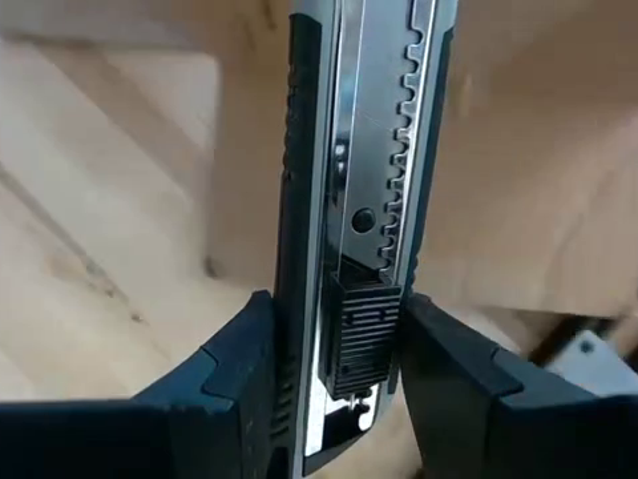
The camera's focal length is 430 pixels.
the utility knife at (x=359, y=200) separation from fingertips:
0.035m.
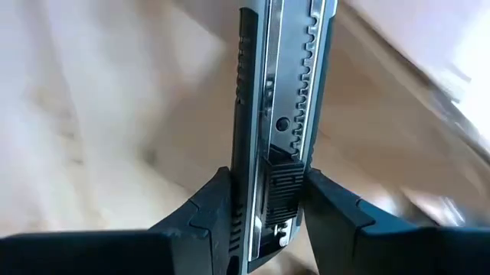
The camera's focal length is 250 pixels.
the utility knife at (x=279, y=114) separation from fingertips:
0.034m.
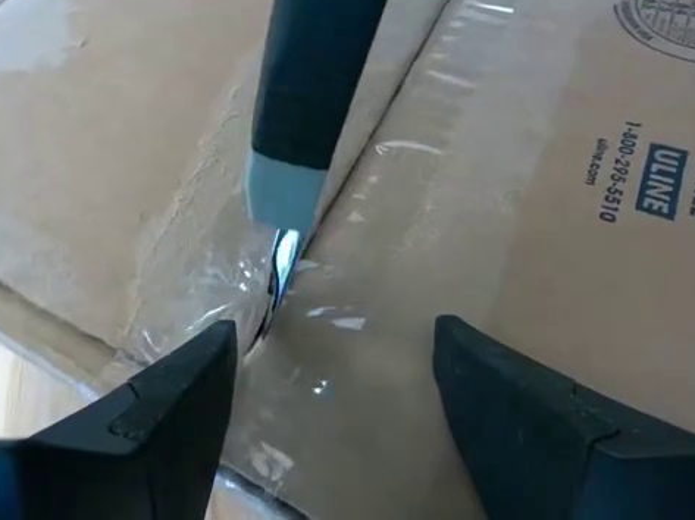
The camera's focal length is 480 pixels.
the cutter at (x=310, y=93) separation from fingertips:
0.057m.
